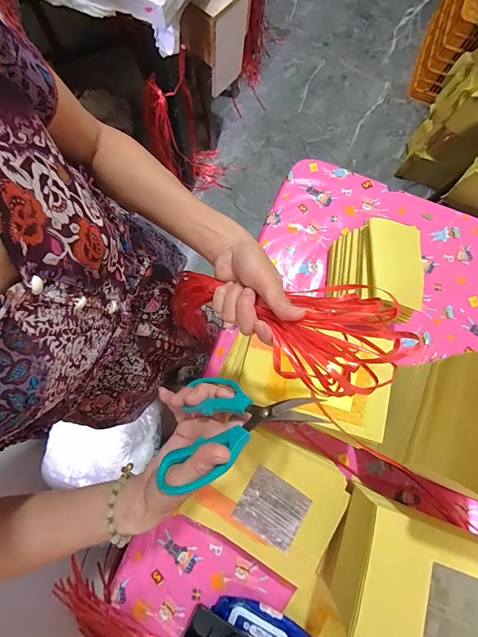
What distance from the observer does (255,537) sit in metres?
0.554

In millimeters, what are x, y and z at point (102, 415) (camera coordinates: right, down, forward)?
(-201, 137, 482)

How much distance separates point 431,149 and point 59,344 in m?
1.616

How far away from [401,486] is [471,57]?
5.263 ft

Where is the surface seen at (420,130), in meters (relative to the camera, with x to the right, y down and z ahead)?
(0.812, -0.857, 1.451)

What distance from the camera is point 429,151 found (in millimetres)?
1360

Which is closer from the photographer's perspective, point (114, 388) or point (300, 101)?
point (114, 388)

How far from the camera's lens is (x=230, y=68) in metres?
1.173

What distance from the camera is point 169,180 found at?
14.54 inches

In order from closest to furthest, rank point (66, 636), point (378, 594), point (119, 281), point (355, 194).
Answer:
1. point (119, 281)
2. point (378, 594)
3. point (66, 636)
4. point (355, 194)

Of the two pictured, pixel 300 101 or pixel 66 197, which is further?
pixel 300 101

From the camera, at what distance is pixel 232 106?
1559mm

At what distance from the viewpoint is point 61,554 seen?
0.315 metres

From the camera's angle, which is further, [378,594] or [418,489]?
[418,489]

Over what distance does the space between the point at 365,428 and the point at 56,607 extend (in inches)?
23.83

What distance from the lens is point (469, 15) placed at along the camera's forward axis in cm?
130.8

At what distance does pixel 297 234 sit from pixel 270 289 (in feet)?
1.398

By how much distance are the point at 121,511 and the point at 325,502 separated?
1.216 ft

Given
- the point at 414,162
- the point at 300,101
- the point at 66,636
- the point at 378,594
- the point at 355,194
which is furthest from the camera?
the point at 300,101

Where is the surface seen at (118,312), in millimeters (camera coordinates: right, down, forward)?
(-129, -10, 343)

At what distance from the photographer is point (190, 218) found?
14.29 inches

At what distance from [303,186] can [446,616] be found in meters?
0.722

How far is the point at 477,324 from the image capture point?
685mm
